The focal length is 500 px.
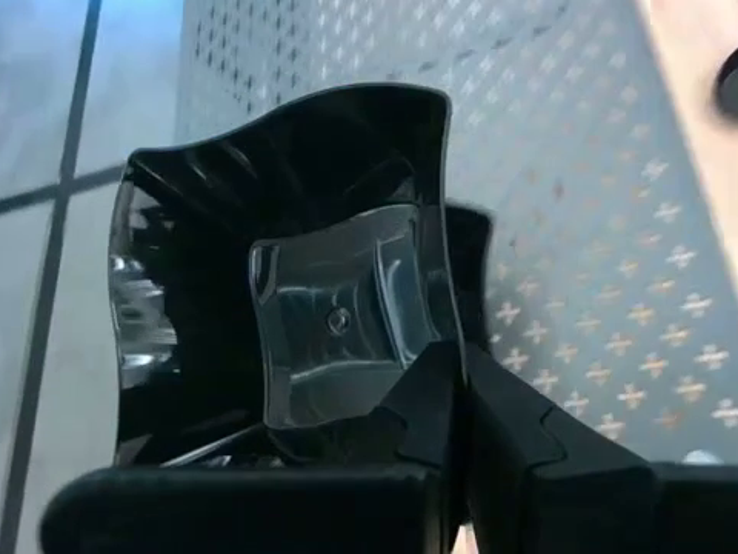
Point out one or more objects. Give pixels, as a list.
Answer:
- square wavy-rimmed black dish [297, 277]

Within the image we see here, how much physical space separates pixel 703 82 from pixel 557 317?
24.6 cm

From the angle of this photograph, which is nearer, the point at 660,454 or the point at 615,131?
the point at 660,454

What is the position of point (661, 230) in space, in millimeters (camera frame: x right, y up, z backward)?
(95, 15, -154)

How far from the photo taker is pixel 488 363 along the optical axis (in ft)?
0.300

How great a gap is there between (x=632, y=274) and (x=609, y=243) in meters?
0.013

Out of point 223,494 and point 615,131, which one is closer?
point 223,494

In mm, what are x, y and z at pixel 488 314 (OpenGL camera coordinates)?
(40, -13, -166)

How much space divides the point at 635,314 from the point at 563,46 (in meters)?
0.109

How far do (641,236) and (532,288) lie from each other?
3.9 centimetres

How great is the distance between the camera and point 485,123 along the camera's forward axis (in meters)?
0.190

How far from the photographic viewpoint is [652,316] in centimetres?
14.7

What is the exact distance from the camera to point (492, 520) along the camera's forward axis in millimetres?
73

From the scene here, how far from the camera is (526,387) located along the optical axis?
8.0 centimetres

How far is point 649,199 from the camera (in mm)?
158

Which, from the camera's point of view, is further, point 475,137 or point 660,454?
point 475,137

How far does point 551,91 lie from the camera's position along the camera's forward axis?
0.604ft

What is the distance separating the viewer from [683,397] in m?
0.136
